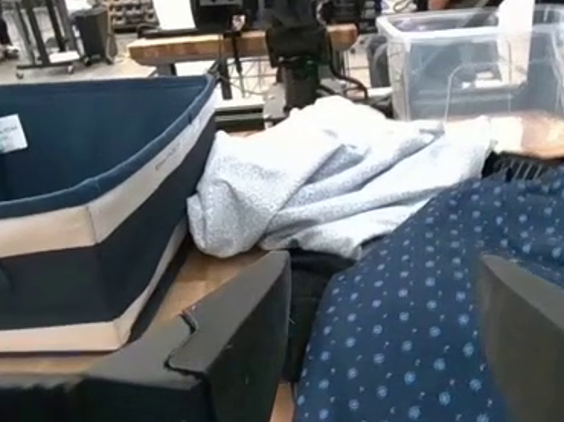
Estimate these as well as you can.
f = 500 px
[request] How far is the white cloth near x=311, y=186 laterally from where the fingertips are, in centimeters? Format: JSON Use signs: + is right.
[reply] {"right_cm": -3.6}
